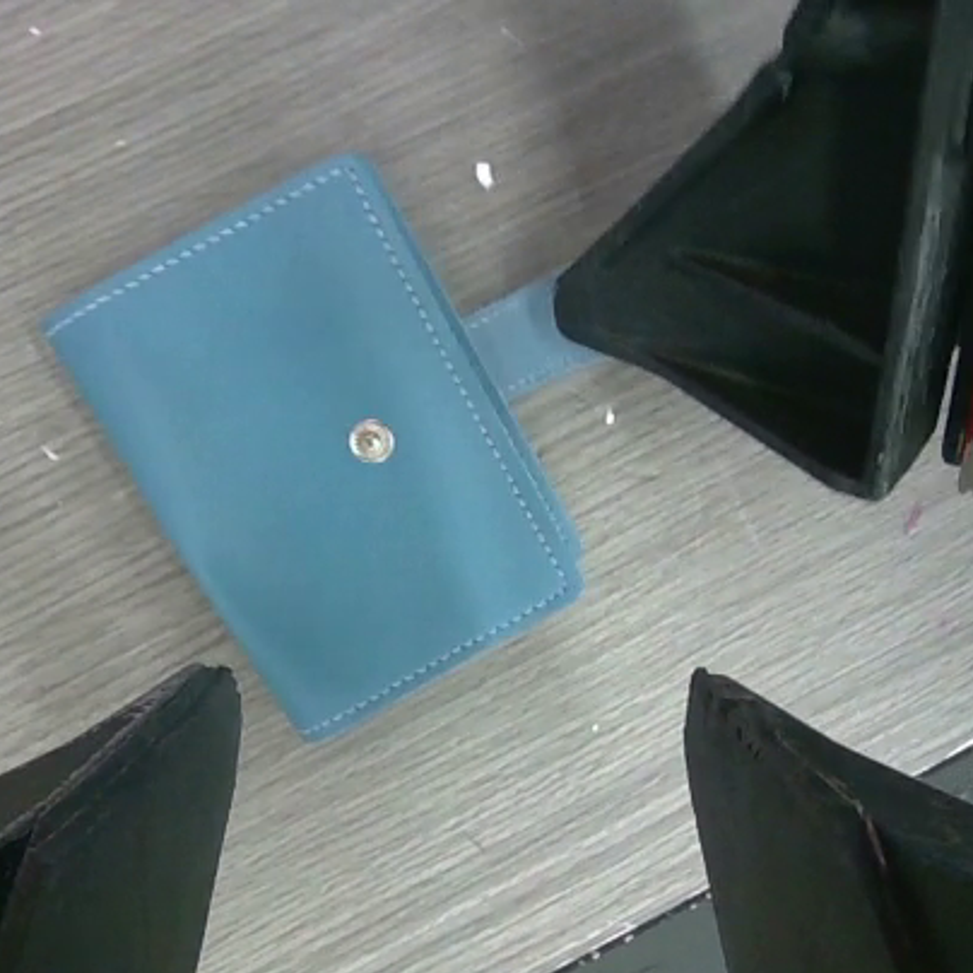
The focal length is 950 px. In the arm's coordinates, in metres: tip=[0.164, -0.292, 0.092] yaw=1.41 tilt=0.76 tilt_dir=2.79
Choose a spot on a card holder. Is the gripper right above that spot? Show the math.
Card holder: at (314, 444)
Going straight down, the gripper lands at: (415, 630)
Gap right in the picture ≈ -0.021 m
Gap up in the picture ≈ 0.040 m
Picture right, in the arm's axes = (cos(yaw), sin(yaw)) = (cos(1.41), sin(1.41)) = (0.160, 0.987)
Picture up, in the arm's axes = (-sin(yaw), cos(yaw)) = (-0.987, 0.160)
Move = gap right × picture right + gap up × picture up = -0.021 × (0.160, 0.987) + 0.040 × (-0.987, 0.160) = (-0.043, -0.014) m
New position = tip + move = (0.164, -0.292) + (-0.043, -0.014) = (0.121, -0.306) m
Length of the move = √((-0.043)² + (-0.014)²) = 0.045 m
Lined up (within 0.02 m)? 0.045 ≥ 0.02, so no
